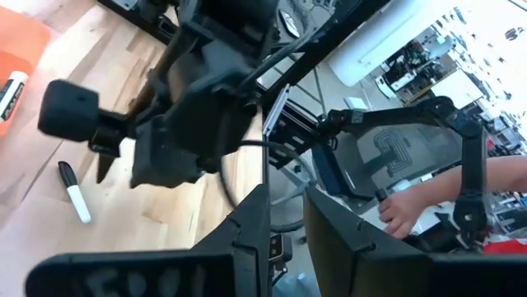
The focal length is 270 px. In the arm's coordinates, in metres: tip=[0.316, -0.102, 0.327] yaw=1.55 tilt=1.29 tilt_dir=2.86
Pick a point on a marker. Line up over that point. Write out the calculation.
Marker: at (68, 177)
Spot straight below the gripper: below the image
Error right in the image ≈ -0.088 m
Error up in the image ≈ 0.164 m
Image right, in the arm's axes = (cos(yaw), sin(yaw)) = (cos(1.55), sin(1.55)) = (0.021, 1.000)
Image up, in the arm's axes = (-sin(yaw), cos(yaw)) = (-1.000, 0.021)
Move = error right * image right + error up * image up = -0.088 * (0.021, 1.000) + 0.164 * (-1.000, 0.021) = (-0.166, -0.085) m
Target = tip + move = (0.316, -0.102) + (-0.166, -0.085) = (0.150, -0.187) m
Length of the move = sqrt((-0.166)^2 + (-0.085)^2) = 0.186 m
Lined up already (within 0.02 m)? 0.186 >= 0.02, so no
